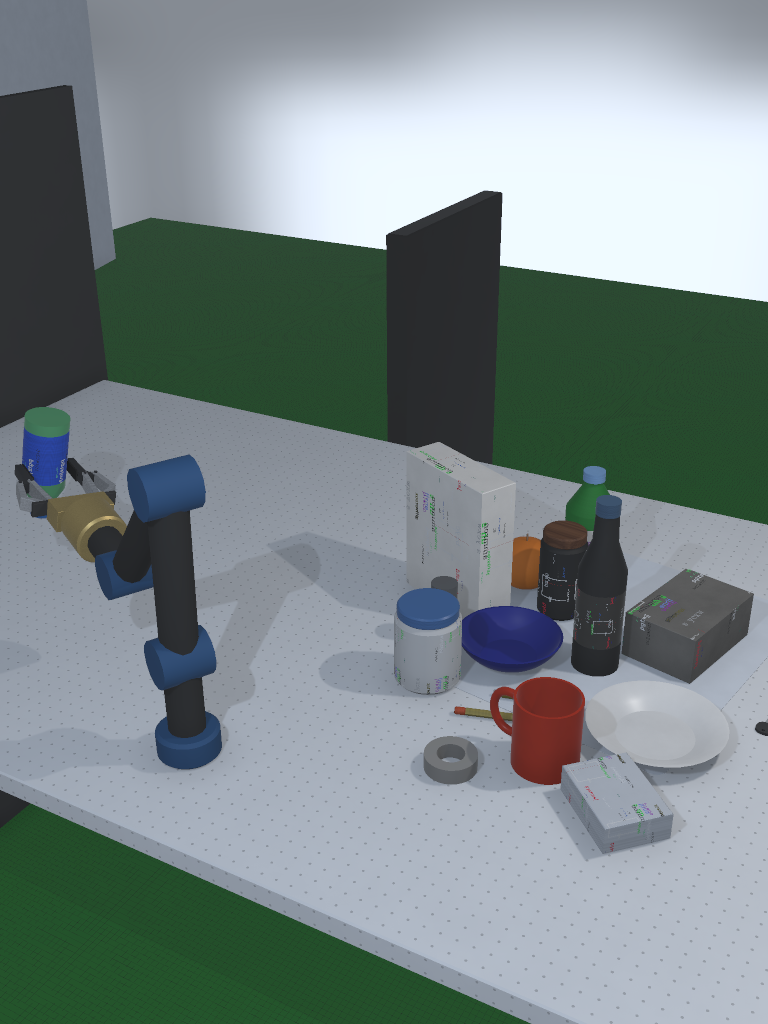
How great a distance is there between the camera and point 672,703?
4.581 ft

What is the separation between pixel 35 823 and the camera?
2.44 m

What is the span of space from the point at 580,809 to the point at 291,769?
321 millimetres

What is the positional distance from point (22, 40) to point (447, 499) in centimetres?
471.2

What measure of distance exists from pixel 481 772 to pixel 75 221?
56.79 inches

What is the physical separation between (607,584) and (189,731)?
0.52 metres

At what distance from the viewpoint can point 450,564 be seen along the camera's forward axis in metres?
1.56

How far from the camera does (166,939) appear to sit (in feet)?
7.11

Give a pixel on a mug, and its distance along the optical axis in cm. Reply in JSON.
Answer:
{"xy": [541, 735], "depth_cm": 125.7}

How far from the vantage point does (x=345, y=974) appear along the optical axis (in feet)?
6.86

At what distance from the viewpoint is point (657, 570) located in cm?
169.9

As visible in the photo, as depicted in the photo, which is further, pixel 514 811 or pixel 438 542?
pixel 438 542

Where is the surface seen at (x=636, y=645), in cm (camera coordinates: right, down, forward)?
(32.0, 16.9, 148.6)

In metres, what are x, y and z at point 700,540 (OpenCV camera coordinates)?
(0.480, 0.043, 1.780)

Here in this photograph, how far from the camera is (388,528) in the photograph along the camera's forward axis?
182.2 centimetres

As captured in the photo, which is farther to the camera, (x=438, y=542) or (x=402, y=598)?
(x=438, y=542)

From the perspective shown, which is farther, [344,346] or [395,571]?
[344,346]

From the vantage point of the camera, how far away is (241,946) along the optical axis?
215.0 cm
